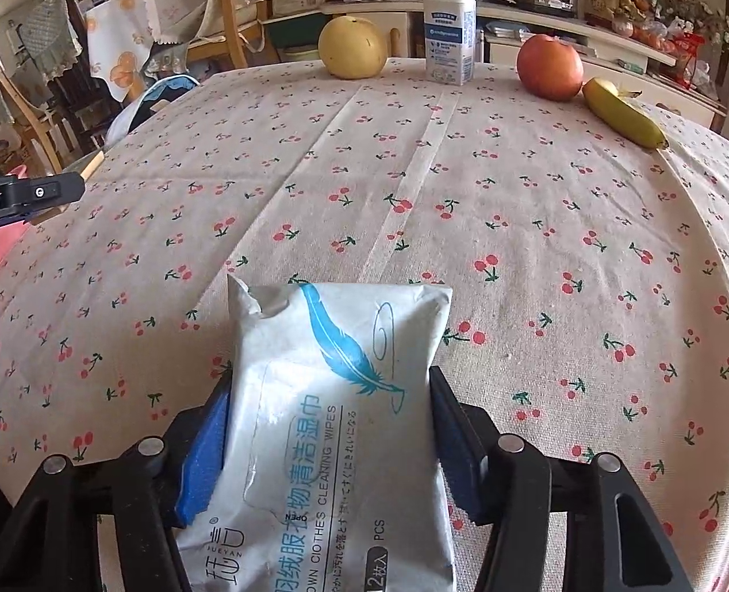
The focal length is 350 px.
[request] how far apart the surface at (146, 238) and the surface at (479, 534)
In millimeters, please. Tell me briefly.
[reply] Measured in 3D, the distance from the surface at (146, 238) to the surface at (479, 534) is 247 mm.
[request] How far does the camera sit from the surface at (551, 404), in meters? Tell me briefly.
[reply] The camera sees the surface at (551, 404) at a depth of 0.121 m.
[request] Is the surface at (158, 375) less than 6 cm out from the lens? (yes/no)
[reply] no
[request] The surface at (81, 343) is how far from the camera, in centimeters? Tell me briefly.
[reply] From the lens, the surface at (81, 343) is about 15.4 cm away.
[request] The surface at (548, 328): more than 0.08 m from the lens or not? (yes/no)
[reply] yes
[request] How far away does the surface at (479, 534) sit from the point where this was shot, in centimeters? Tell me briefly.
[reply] The surface at (479, 534) has a depth from the camera of 9.5 cm.
